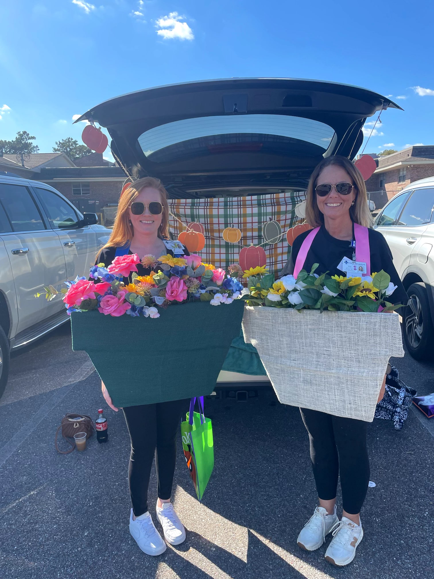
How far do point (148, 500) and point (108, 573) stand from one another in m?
0.49

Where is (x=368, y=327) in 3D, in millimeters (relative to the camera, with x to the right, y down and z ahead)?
(540, 135, 1393)

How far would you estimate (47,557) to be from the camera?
1890 mm

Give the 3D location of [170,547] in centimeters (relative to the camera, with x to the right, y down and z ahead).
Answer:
(-23, 128, 193)

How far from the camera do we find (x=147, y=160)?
3000 mm

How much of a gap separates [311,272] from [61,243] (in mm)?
3782

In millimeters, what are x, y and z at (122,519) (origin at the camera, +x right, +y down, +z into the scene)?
(-510, 1242, 2117)

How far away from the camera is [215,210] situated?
149 inches

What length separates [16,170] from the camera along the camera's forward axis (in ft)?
104

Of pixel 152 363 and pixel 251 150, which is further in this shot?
pixel 251 150

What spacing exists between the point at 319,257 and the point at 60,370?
3394 millimetres

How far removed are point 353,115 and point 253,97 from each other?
661mm

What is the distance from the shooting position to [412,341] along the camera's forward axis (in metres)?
4.14

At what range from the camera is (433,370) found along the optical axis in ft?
13.0

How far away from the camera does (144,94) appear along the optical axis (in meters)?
2.15

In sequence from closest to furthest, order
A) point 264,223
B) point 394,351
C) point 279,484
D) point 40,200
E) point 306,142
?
point 394,351 → point 279,484 → point 306,142 → point 264,223 → point 40,200

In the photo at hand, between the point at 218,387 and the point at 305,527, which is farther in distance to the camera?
the point at 218,387

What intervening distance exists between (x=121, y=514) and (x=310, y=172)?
9.14 ft

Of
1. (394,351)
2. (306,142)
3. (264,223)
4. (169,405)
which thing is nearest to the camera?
(394,351)

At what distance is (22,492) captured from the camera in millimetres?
2369

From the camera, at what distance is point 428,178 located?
4.55 metres

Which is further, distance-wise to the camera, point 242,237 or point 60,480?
point 242,237

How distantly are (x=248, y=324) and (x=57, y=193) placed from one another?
14.2 ft
